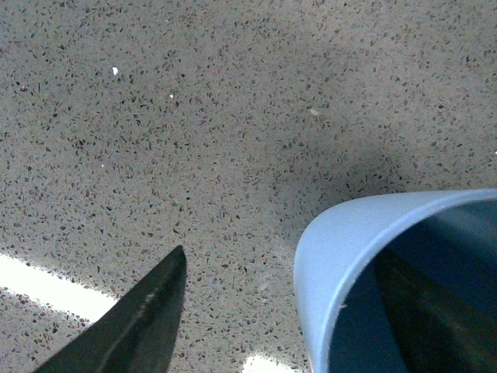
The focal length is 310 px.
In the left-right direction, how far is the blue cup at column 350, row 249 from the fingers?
0.6 inches to the right.
